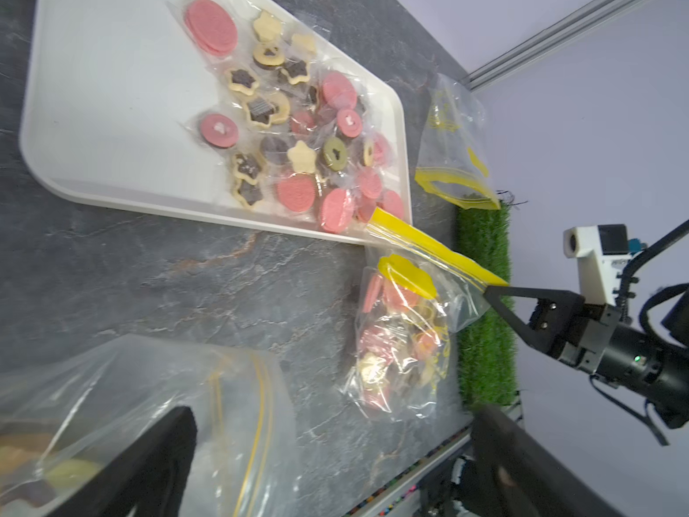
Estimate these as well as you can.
- Euclidean the surface at (308, 357)–the surface at (284, 53): 11.5 inches.
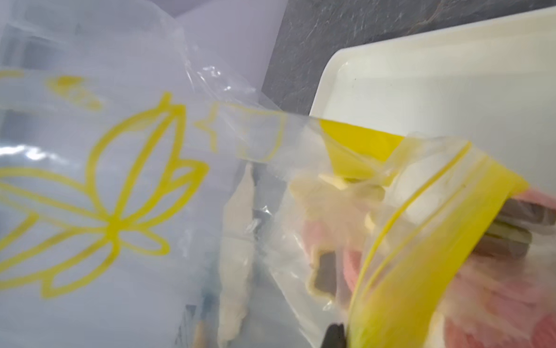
- Euclidean the surface at (446, 3)–the surface at (240, 67): 20.8 inches.
